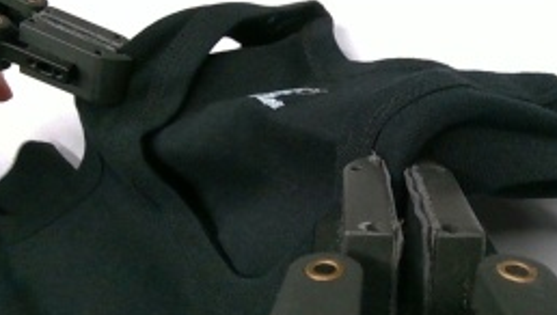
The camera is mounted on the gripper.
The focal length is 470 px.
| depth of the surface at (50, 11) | 20.8cm. |
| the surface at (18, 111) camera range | 36.7cm. |
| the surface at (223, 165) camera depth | 18.0cm. |
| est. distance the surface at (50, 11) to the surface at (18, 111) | 18.6cm. |
